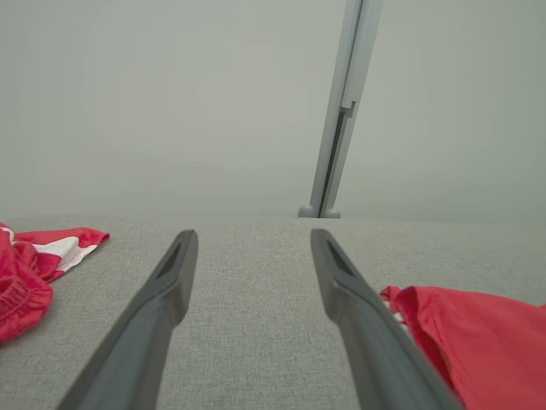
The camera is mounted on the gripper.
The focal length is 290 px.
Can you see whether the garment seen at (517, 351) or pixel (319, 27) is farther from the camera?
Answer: pixel (319, 27)
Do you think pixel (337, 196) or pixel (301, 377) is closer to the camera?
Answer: pixel (301, 377)
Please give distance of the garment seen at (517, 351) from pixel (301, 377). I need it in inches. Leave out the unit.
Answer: 5.6
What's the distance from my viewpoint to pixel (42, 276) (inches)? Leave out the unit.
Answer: 9.7
